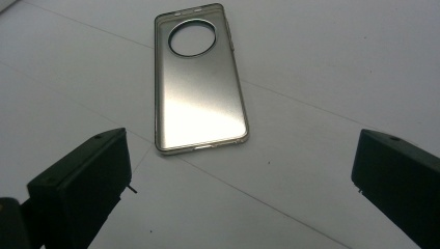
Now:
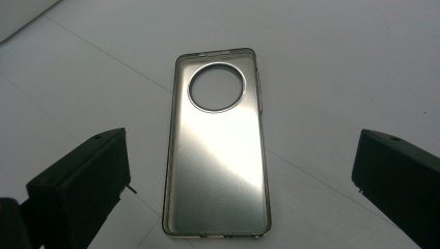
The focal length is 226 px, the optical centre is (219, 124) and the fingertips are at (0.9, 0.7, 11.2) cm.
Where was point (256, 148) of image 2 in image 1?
[230, 78]
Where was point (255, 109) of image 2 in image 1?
[228, 50]
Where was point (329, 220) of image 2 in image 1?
[297, 123]
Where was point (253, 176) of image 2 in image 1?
[231, 99]
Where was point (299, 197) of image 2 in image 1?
[271, 109]
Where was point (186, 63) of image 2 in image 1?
[163, 23]
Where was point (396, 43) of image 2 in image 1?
out of view
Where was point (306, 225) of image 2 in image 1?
[279, 129]
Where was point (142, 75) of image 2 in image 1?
[124, 37]
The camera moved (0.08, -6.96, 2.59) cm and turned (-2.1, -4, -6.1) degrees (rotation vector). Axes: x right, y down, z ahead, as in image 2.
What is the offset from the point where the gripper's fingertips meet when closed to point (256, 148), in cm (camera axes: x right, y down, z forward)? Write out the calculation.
Same point in image 1: (230, 78)
Lens distortion: small
With the camera's turn undone = (230, 78) rotated by (2.1, 4, 6.1) degrees = (251, 71)
Parallax in y = 71 − 148 = -77 px
Pixels from centre = 71 − 124 = -53 px
Depth = (focal length × move down − pixels from centre × move ahead) / parallax = (226 × (-6.96) − (-53) × 2.59) / (-77) = (-1572.96 − (-137.27)) / (-77) = -1435.69 / (-77) = 18.6 cm
Right of the camera = (x − centre x) × depth / focal length = (256 − 219) × 18.6 / 226 = 3.0 cm
Down from the camera = (y − centre y) × depth / focal length = (148 − 124) × 18.6 / 226 = 2.0 cm
Offset = (right, down, depth) − fingertips = (3.0, 2.0, 18.6) − (0.9, 0.7, 11.2) = (2.1, 1.3, 7.4) cm
Between the fingers? no
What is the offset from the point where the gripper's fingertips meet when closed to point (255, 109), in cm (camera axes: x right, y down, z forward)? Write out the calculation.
Same point in image 1: (228, 50)
Lens distortion: small
With the camera's turn undone = (228, 50) rotated by (2.1, 4, 6.1) degrees = (252, 42)
Parallax in y = 42 − 109 = -67 px
Pixels from centre = 42 − 124 = -82 px
Depth = (focal length × move down − pixels from centre × move ahead) / parallax = (226 × (-6.96) − (-82) × 2.59) / (-67) = (-1572.96 − (-212.38)) / (-67) = -1360.58 / (-67) = 20.3 cm
Right of the camera = (x − centre x) × depth / focal length = (255 − 219) × 20.3 / 226 = 3.2 cm
Down from the camera = (y − centre y) × depth / focal length = (109 − 124) × 20.3 / 226 = -1.3 cm
Offset = (right, down, depth) − fingertips = (3.2, -1.3, 20.3) − (0.9, 0.7, 11.2) = (2.3, -2.0, 9.1) cm
Between the fingers? no
